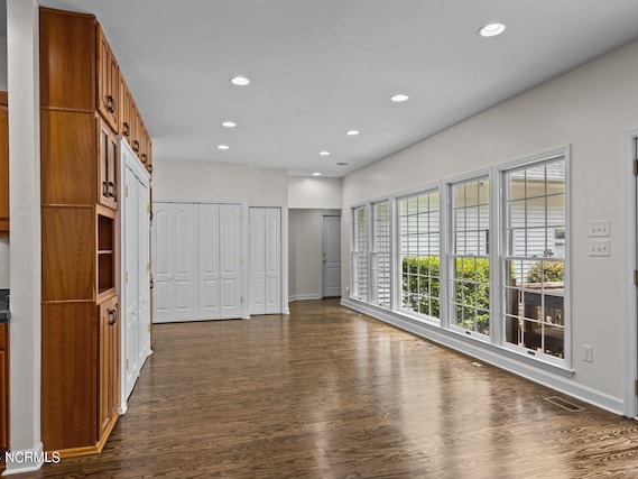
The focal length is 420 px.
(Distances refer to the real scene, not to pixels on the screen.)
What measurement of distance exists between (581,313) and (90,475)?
3.71 meters

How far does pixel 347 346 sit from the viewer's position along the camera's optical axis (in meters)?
5.32

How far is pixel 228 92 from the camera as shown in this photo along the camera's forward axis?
13.1 feet

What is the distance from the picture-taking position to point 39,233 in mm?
2496

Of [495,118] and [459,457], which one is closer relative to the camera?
[459,457]

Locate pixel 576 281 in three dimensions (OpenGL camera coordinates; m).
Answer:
(2.16, -0.35, -3.54)

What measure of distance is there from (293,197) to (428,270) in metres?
3.70

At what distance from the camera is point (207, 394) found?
12.0 feet

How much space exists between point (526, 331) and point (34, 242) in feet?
13.7

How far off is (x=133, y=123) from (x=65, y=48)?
1.56 m

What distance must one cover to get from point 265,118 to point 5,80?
2471 mm

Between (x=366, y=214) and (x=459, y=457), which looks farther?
(x=366, y=214)

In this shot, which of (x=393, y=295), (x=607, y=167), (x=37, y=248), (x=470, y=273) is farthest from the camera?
(x=393, y=295)

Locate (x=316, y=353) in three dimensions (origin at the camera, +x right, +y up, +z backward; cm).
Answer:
(-3, -134, -494)

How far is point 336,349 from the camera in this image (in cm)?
514

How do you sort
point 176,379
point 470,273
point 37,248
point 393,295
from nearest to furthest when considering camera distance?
point 37,248, point 176,379, point 470,273, point 393,295

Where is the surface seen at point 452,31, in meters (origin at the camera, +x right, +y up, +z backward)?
(0.90, 1.41, -2.87)

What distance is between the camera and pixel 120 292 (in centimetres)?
325

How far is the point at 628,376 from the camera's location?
3.08 meters

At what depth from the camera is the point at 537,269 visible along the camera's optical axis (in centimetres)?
404

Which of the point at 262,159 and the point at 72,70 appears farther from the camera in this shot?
the point at 262,159

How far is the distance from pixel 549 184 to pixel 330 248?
21.8ft

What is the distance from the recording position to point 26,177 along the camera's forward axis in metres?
2.40
